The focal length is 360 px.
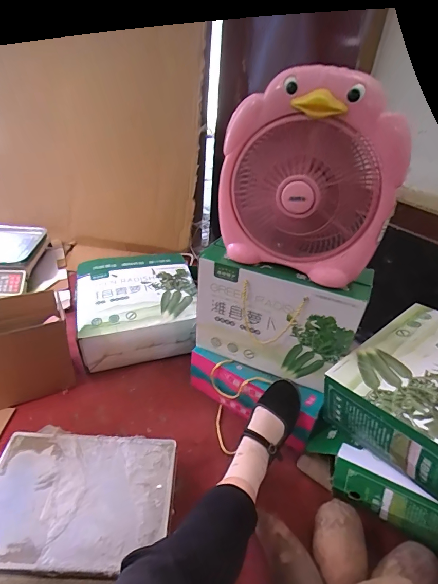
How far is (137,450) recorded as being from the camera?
2.385ft

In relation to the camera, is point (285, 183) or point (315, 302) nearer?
point (285, 183)

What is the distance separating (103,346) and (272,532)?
57.7cm

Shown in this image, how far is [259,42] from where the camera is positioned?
3.983ft

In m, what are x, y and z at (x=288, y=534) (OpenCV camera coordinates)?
(0.129, 0.448, 0.655)

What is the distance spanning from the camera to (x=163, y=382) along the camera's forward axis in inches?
39.72

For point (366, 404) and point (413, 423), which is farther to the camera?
point (366, 404)

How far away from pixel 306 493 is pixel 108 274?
831mm

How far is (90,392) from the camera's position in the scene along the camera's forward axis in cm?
93.2

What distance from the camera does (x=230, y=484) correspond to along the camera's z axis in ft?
2.084

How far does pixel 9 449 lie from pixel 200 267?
1.750ft

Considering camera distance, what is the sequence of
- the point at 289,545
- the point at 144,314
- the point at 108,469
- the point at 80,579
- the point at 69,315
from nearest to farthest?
the point at 80,579 < the point at 289,545 < the point at 108,469 < the point at 144,314 < the point at 69,315

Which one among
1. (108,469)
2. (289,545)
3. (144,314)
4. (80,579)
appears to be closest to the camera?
(80,579)

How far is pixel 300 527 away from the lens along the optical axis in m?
0.741

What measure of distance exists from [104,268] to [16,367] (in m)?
0.440

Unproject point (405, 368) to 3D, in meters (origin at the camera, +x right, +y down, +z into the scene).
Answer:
(0.361, 0.149, 0.688)

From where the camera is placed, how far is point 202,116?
121.2cm

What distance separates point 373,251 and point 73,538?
2.379 ft

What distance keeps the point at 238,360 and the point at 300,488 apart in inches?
12.33

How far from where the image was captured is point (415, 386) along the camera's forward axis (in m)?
0.651

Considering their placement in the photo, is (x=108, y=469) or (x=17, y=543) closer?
(x=17, y=543)

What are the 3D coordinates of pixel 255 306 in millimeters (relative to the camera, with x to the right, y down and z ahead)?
(80, 32, 783)

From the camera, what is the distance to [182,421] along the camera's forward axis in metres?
0.898
